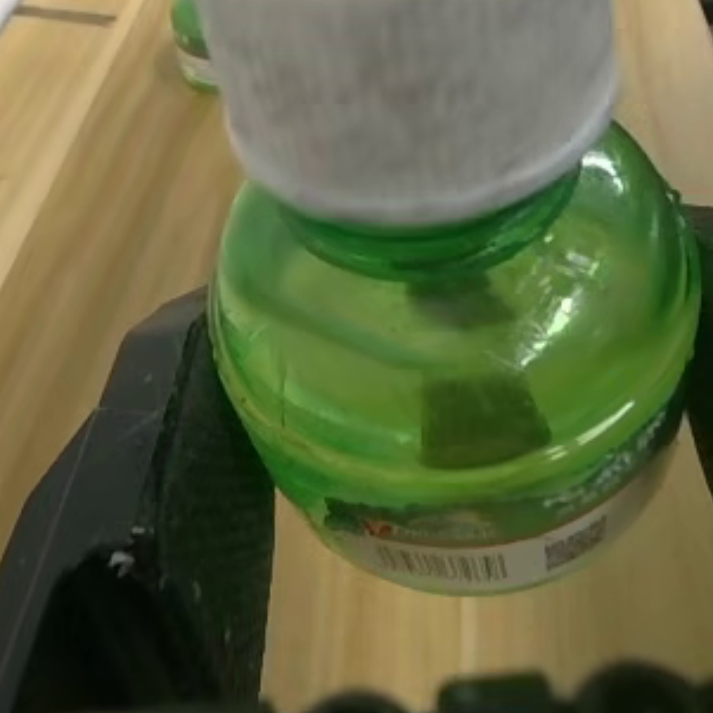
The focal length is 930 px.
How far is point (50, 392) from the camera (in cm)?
22.8
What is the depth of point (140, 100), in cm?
31.6
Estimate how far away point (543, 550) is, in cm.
7.5
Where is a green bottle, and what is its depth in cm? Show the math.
Pixel: (493, 358)
Opposite edges: (239, 410), (692, 337)
Span in the image = √((692 − 239)² + (410 − 337)²) = 459 px
Actual span ≈ 3.7 cm
Distance = focal length × actual span ÷ span in the image = 930 × 3.7 ÷ 459 = 7.5 cm
